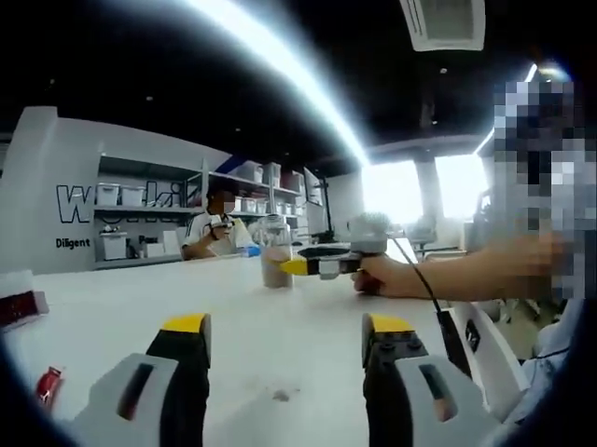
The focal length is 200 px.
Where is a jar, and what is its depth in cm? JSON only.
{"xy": [274, 230], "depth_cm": 43.4}
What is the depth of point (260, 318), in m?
0.277
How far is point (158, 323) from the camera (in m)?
0.224
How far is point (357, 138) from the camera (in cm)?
406.8
